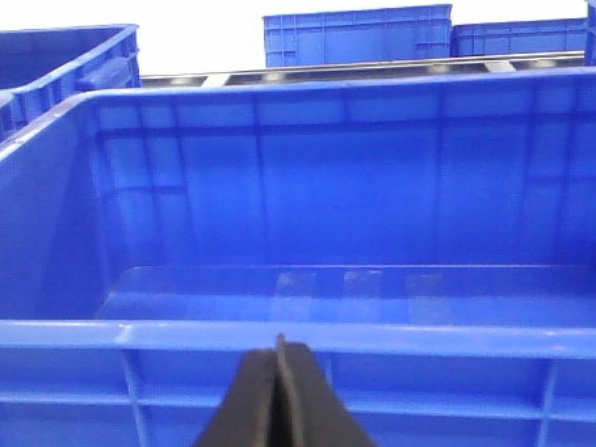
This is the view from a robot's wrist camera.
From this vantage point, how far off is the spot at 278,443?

Roughly 9.4cm from the viewpoint.

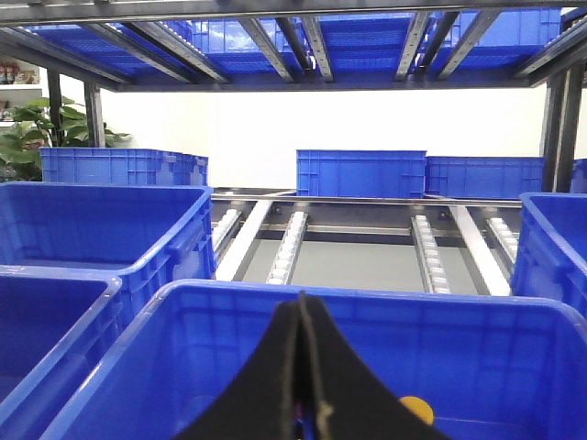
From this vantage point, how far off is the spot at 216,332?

Roughly 52.3cm from the viewpoint.

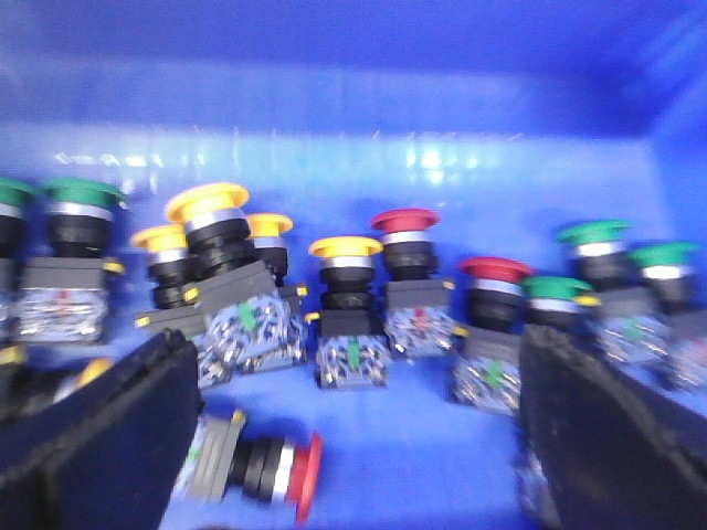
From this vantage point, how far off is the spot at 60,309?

Roughly 24.2cm from the viewpoint.

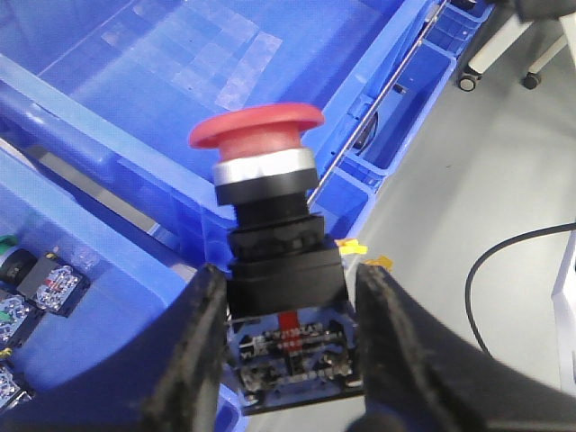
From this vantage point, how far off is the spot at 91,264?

Roughly 29.8cm from the viewpoint.

